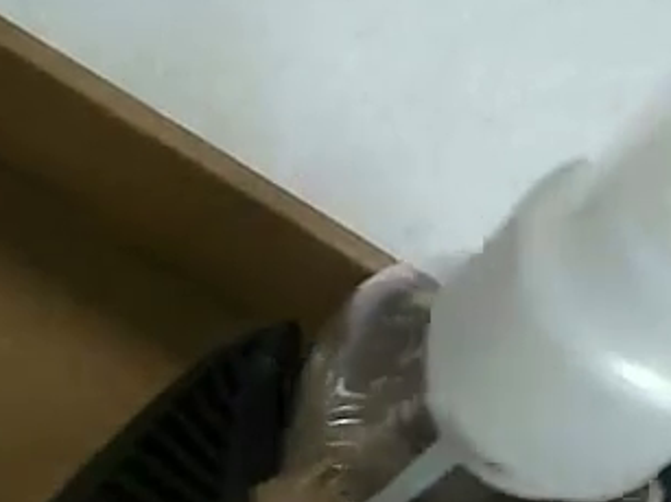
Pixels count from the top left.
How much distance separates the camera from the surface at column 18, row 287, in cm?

Roughly 18.5 centimeters.

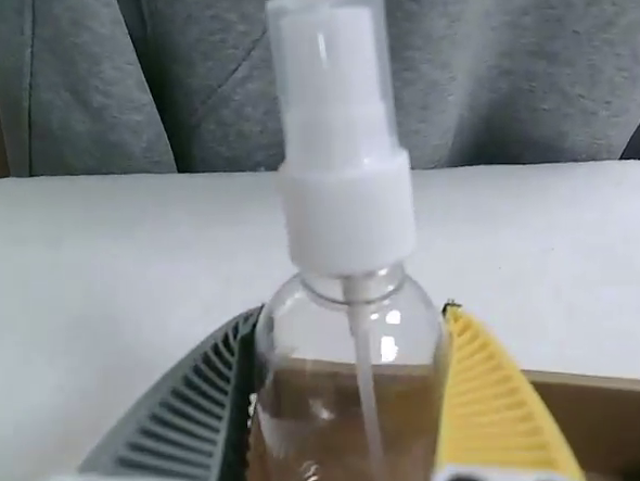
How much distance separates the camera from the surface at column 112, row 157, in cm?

Roughly 37.2 centimeters.

